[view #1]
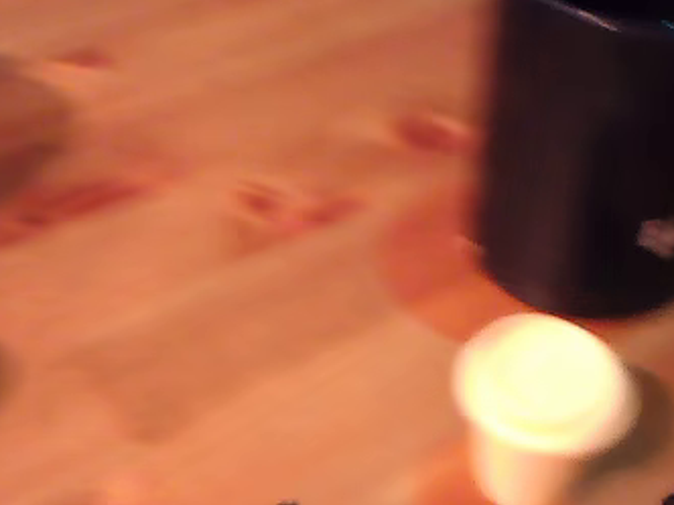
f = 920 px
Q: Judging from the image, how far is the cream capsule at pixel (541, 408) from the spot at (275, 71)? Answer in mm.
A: 213 mm
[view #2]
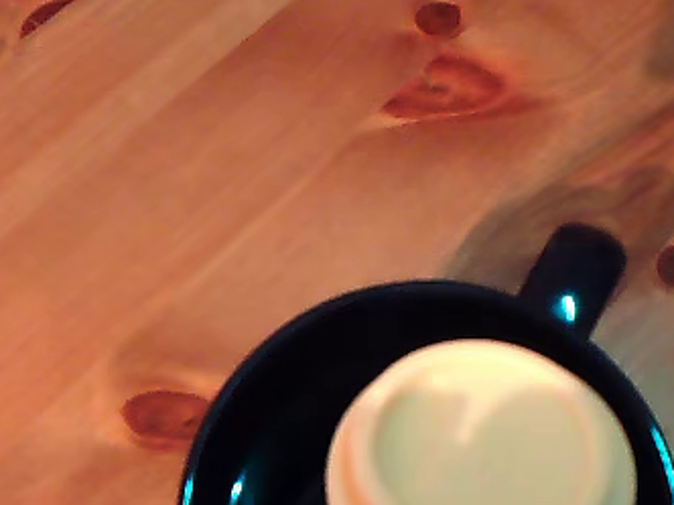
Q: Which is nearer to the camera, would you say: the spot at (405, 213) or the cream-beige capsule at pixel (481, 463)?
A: the cream-beige capsule at pixel (481, 463)
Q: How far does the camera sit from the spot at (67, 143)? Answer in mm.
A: 282 mm
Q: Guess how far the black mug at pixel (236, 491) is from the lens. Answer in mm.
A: 157 mm
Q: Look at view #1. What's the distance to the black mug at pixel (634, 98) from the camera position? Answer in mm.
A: 217 mm
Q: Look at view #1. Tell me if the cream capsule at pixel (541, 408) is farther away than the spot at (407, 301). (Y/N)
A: N
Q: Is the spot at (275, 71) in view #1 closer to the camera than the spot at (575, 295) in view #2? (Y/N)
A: N
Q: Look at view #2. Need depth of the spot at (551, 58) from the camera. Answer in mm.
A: 296 mm
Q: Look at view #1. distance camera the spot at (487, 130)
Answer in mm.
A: 258 mm
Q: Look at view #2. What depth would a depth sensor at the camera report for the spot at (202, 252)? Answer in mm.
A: 268 mm
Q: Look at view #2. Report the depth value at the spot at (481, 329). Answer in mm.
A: 163 mm
